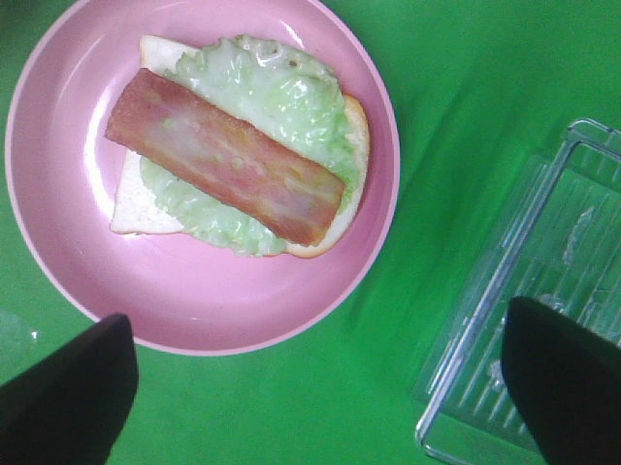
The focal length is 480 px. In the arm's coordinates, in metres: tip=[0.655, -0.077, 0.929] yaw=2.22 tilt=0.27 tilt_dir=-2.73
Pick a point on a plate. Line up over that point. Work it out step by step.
Plate: at (195, 299)
Where the gripper would land: (287, 245)
Error right in the picture ≈ -0.052 m
Error up in the picture ≈ -0.036 m
Picture right, in the arm's axes = (cos(yaw), sin(yaw)) = (cos(2.22), sin(2.22)) = (-0.605, 0.797)
Picture up, in the arm's axes = (-sin(yaw), cos(yaw)) = (-0.797, -0.605)
Move = error right × picture right + error up × picture up = -0.052 × (-0.605, 0.797) + (-0.036) × (-0.797, -0.605) = (0.060, -0.020) m
Target = tip + move = (0.655, -0.077) + (0.060, -0.020) = (0.715, -0.097) m
Distance to move = √(0.060² + (-0.020)²) = 0.063 m
Lined up already (within 0.02 m)? 0.063 ≥ 0.02, so no
